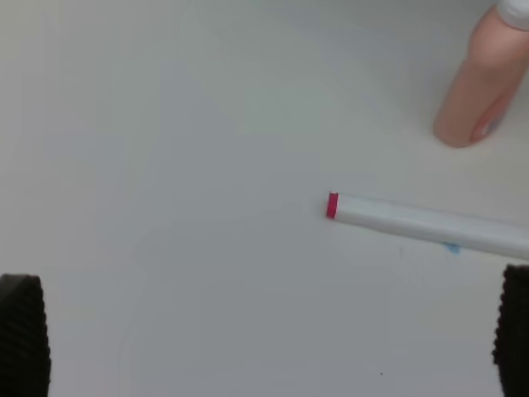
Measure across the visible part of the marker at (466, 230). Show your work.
Actual size ~ 1.7 cm
Opposite edges: (464, 247), (469, 217)
Apparent size = sqrt((469 - 464)**2 + (247 - 217)**2) = 30 px
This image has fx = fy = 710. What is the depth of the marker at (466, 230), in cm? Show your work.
Depth = focal length * actual size / apparent size = 710 * 1.7 / 30 = 40.2 cm
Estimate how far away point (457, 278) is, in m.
0.40
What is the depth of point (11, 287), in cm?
11.2
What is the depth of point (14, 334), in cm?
10.7
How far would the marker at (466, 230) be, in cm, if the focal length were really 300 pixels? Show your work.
Depth = focal length * actual size / apparent size = 300 * 1.7 / 30 = 17.0 cm
